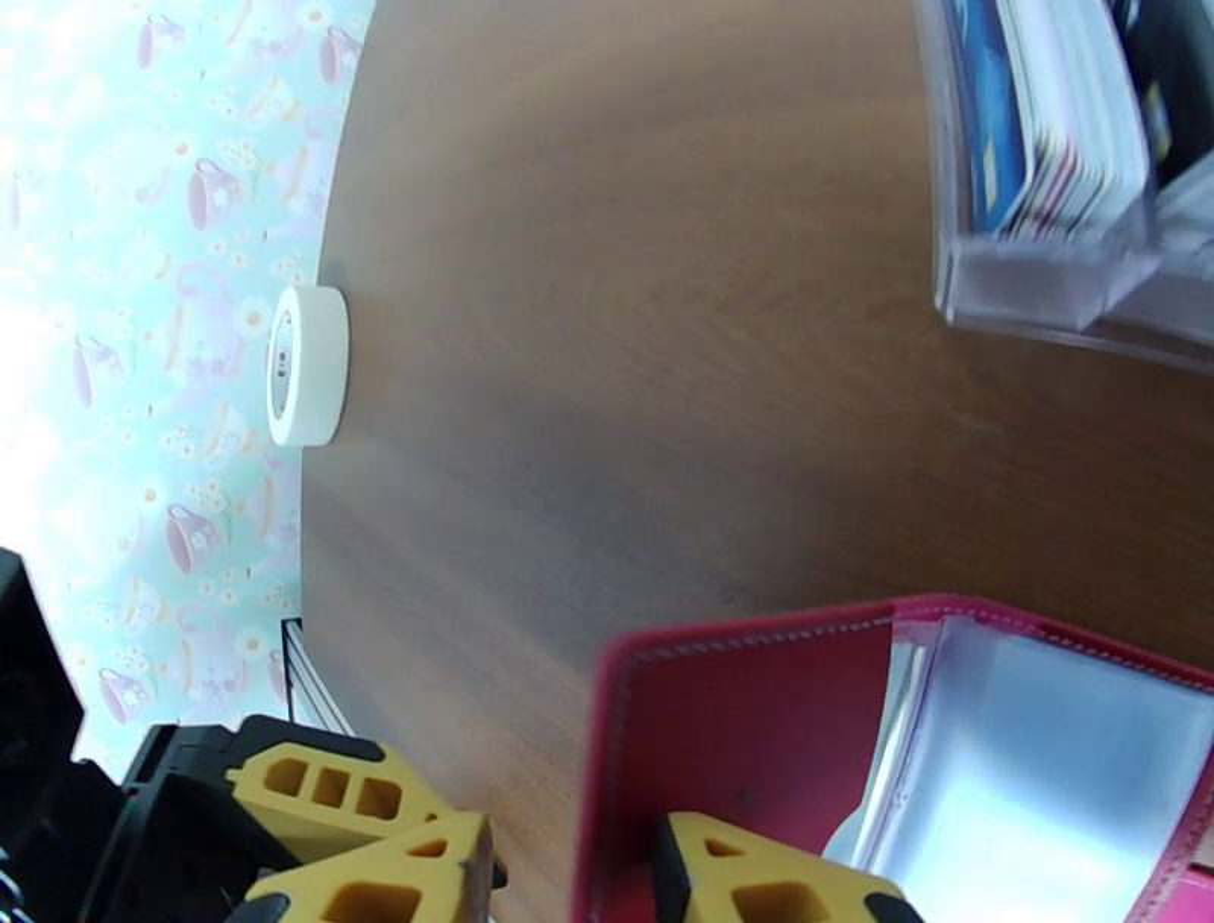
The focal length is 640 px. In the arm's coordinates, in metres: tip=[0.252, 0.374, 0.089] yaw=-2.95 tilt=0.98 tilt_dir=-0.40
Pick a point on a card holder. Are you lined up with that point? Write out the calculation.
Card holder: at (744, 714)
Going straight down, the gripper lands at: (616, 817)
Offset right in the image ≈ 0.011 m
Offset up in the image ≈ 0.016 m
Image right, in the arm's axes = (cos(yaw), sin(yaw)) = (cos(-2.95), sin(-2.95)) = (-0.982, -0.190)
Image up, in the arm's axes = (-sin(yaw), cos(yaw)) = (0.190, -0.982)
Move = offset right × image right + offset up × image up = 0.011 × (-0.982, -0.190) + 0.016 × (0.190, -0.982) = (-0.008, -0.018) m
Target = tip + move = (0.252, 0.374) + (-0.008, -0.018) = (0.244, 0.356) m
Distance to move = √((-0.008)² + (-0.018)²) = 0.01970 m
Lined up (within 0.02 m)? 0.01970 < 0.02, so yes
